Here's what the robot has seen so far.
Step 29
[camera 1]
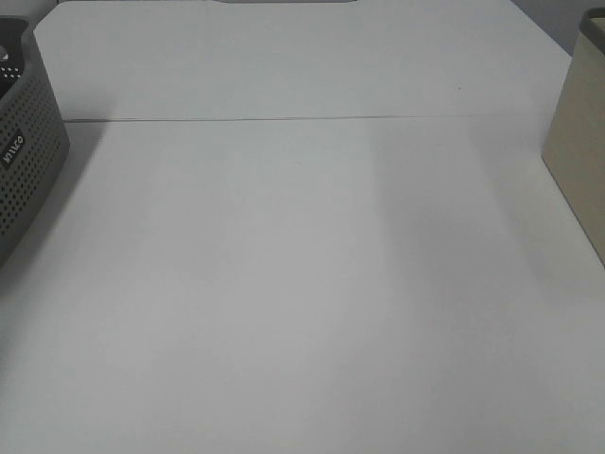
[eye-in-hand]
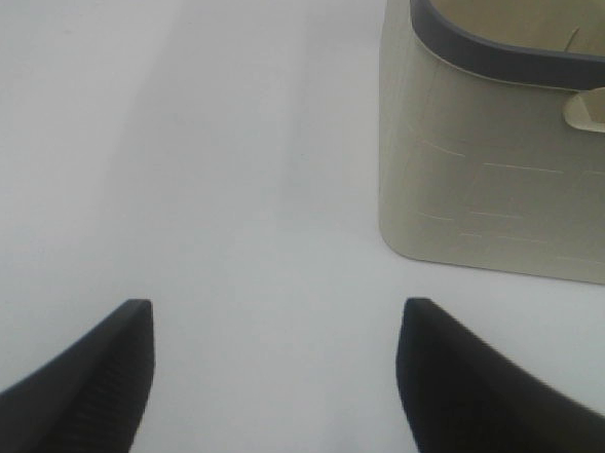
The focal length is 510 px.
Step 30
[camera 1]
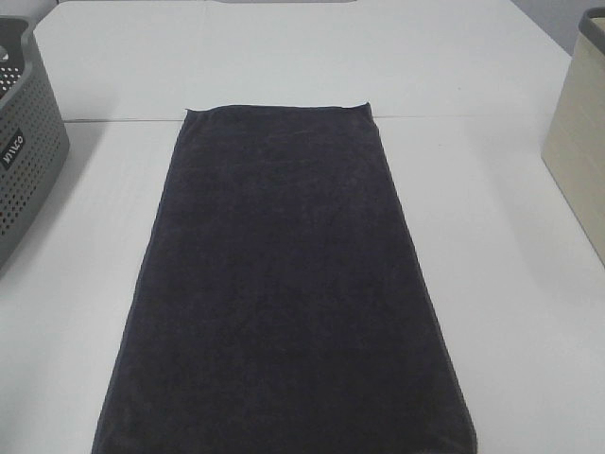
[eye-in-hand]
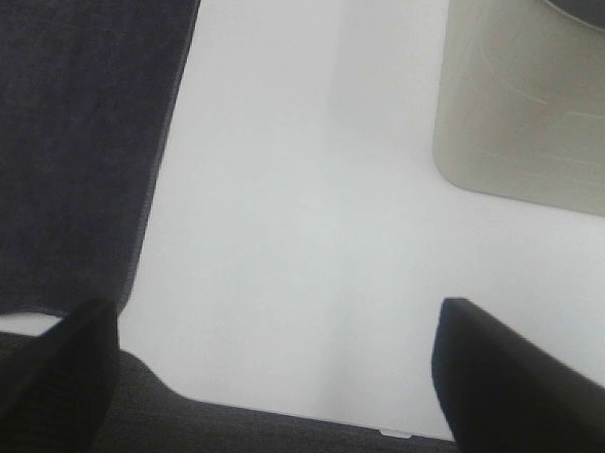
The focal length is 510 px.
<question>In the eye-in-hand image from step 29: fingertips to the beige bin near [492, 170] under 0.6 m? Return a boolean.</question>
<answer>True</answer>
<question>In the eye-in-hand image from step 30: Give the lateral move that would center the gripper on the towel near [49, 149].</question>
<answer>The left-right offset of the towel near [49, 149] with respect to the end effector is 0.170 m left.</answer>
